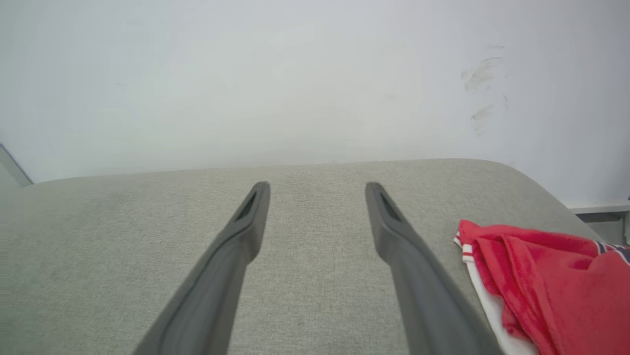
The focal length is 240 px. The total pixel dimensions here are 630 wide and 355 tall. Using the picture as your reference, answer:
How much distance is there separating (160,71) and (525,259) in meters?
0.73

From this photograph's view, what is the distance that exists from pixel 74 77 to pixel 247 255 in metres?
0.81

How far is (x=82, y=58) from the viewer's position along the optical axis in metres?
0.55

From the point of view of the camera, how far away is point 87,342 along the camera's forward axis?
204 millimetres

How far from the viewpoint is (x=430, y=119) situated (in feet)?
1.89

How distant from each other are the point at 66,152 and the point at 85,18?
0.41m

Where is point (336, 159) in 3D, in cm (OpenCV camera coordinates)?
(6.1, -4.0, 64.9)

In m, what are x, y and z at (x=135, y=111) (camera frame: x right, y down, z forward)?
(-0.464, -0.165, 0.613)

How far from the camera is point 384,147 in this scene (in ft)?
2.04

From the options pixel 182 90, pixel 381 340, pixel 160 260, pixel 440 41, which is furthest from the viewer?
pixel 182 90

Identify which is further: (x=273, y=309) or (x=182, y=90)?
(x=182, y=90)

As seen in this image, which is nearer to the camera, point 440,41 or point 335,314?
point 335,314

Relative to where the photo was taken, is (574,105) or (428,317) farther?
(574,105)

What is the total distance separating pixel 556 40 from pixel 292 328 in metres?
0.72

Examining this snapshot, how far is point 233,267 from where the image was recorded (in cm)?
7.0

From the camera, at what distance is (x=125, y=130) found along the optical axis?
644mm

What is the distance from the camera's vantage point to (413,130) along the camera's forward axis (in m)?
0.59

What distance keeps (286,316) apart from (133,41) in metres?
0.66

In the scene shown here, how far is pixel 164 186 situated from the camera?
434 mm

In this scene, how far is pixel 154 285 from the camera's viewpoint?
249 millimetres

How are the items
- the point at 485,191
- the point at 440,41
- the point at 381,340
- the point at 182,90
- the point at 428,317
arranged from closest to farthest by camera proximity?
1. the point at 428,317
2. the point at 381,340
3. the point at 485,191
4. the point at 440,41
5. the point at 182,90

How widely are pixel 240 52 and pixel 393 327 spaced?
0.57 metres

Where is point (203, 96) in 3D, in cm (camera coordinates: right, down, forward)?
(-26.9, -19.1, 58.2)
